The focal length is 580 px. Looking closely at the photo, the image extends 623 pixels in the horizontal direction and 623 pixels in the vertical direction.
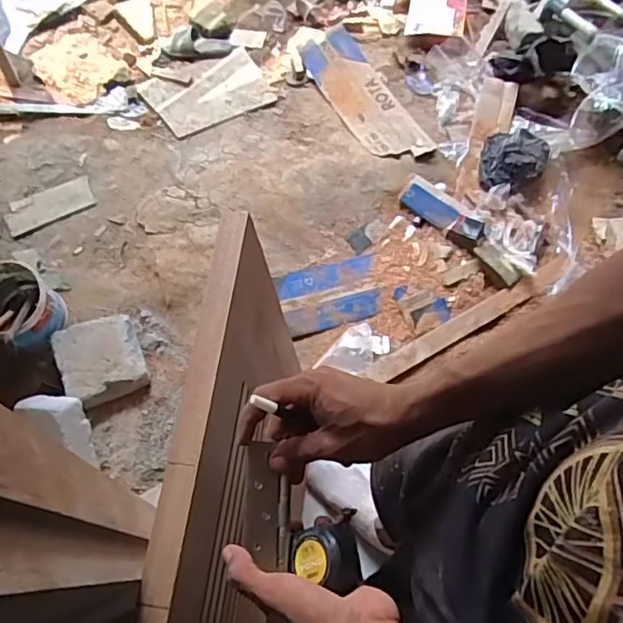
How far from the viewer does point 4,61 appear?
1.61m

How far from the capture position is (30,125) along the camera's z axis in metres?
1.68

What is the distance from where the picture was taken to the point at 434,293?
5.043 feet

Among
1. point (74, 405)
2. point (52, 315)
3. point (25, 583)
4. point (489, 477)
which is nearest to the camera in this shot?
point (25, 583)

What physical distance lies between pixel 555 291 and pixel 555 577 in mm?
1328

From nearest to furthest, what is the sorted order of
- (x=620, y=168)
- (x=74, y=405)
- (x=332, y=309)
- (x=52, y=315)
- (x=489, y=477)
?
(x=489, y=477)
(x=74, y=405)
(x=52, y=315)
(x=332, y=309)
(x=620, y=168)

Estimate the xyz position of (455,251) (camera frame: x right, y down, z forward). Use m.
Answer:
(0.380, -0.158, 1.586)

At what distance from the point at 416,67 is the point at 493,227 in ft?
1.96

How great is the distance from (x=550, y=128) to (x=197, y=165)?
100.2cm

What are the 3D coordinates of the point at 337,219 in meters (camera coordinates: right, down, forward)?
(0.069, -0.253, 1.617)

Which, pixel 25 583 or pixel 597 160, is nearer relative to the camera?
pixel 25 583

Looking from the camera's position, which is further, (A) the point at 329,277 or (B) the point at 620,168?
(B) the point at 620,168

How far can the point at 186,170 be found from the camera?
1619 millimetres

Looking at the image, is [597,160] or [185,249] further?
[597,160]

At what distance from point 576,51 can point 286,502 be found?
1.70 metres

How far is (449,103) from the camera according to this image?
176.8 cm

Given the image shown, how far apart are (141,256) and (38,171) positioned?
40.5cm

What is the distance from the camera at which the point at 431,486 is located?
1.663 feet

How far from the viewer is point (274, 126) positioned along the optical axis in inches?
68.93

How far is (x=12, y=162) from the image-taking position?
1575 mm

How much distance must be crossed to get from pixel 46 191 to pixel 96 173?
0.479 ft

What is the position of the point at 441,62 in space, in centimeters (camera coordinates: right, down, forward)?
(38.6, -75.1, 180.7)

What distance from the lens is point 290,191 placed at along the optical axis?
5.307 ft
